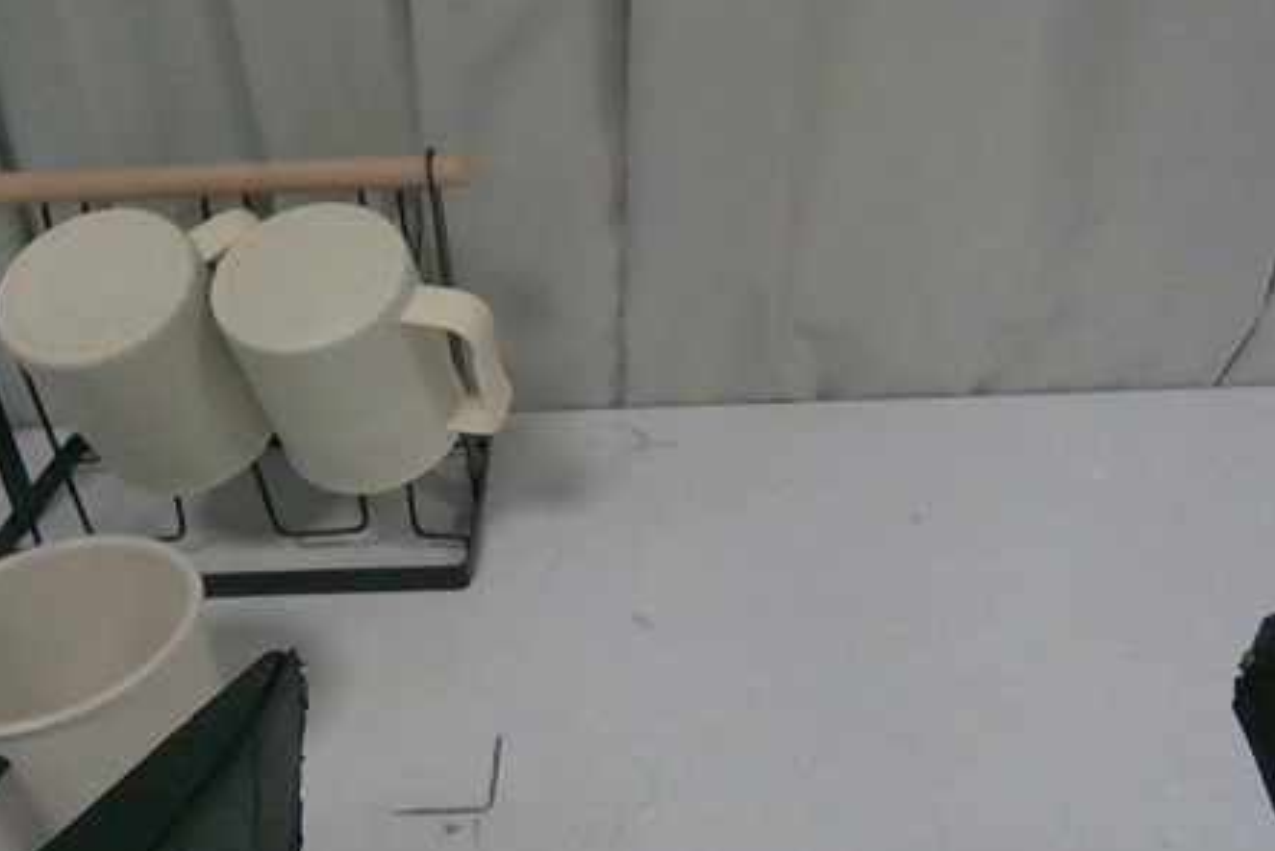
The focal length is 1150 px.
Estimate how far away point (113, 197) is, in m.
0.473
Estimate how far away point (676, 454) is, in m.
0.608
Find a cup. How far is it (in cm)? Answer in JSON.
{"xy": [333, 327], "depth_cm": 41.1}
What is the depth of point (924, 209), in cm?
57.0
